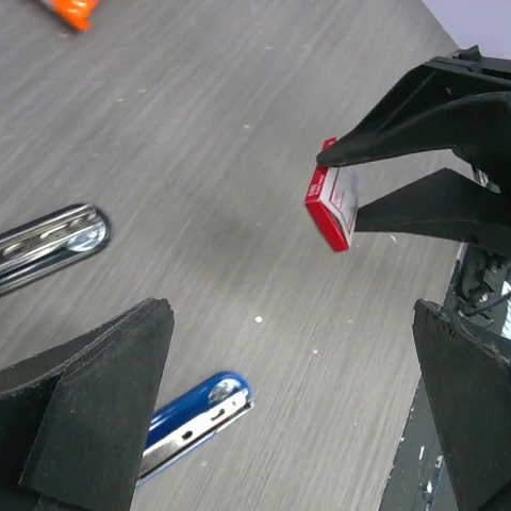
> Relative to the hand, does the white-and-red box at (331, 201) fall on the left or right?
right
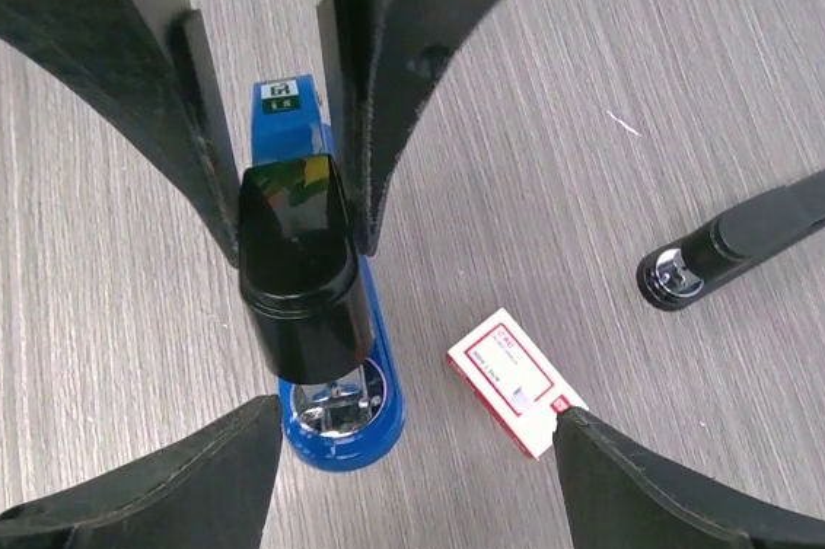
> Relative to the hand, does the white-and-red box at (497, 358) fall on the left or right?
right
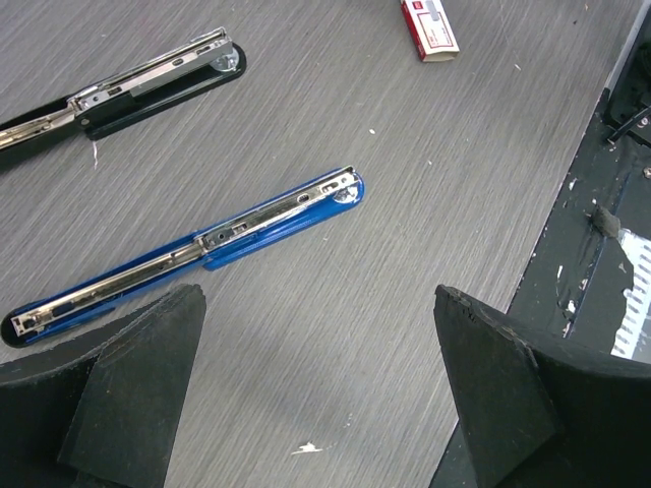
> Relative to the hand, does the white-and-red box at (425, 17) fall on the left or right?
right
